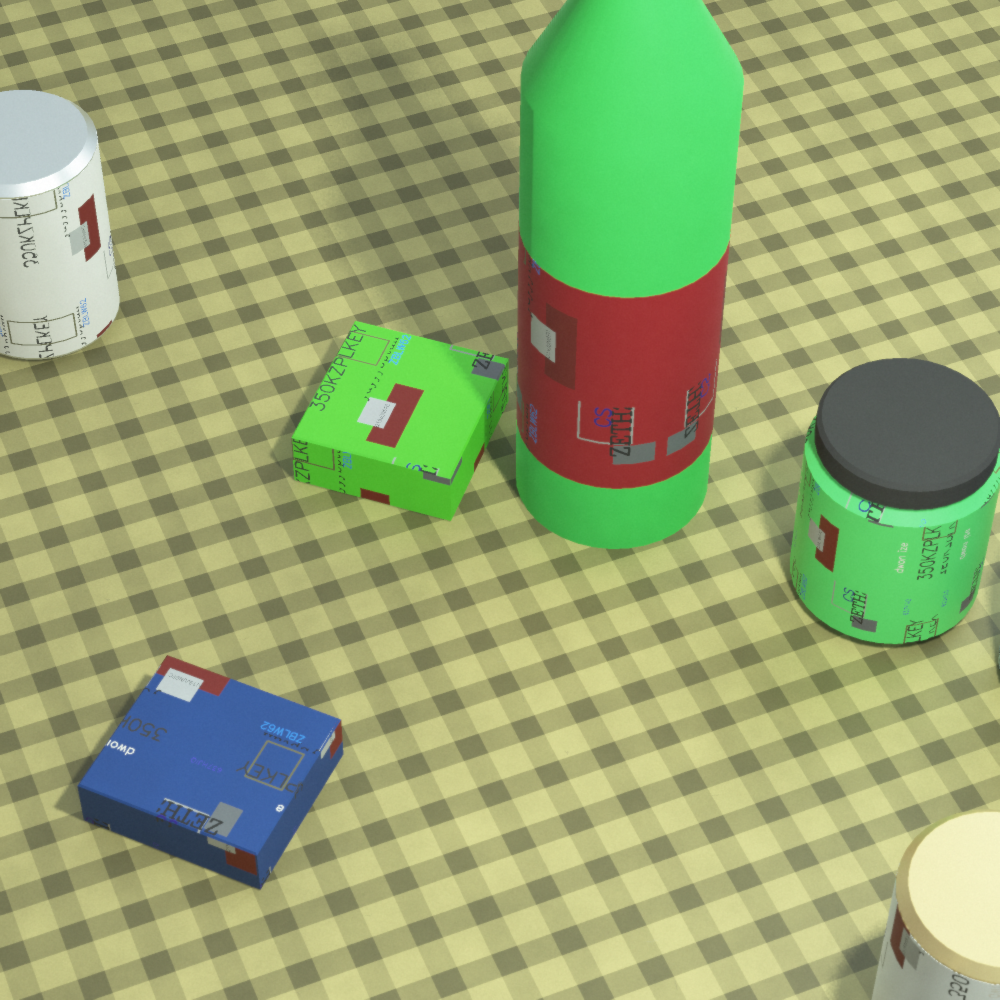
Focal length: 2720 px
measured distance the jar @ column 896, row 500 to the box @ column 212, row 771: 0.299 m
viewer distance to the jar @ column 896, row 500: 1.107 m
which farther the spot at pixel column 415, row 121 or the box @ column 212, row 771: the spot at pixel column 415, row 121
far object the spot at pixel column 107, row 799 vs the spot at pixel column 517, row 161: the spot at pixel column 517, row 161
the spot at pixel column 681, row 323 camera depth: 1.118 m
straight-line distance the spot at pixel column 681, row 323 to the spot at pixel column 107, row 799: 0.303 m
viewer distance to the spot at pixel column 929, row 510: 1.113 m
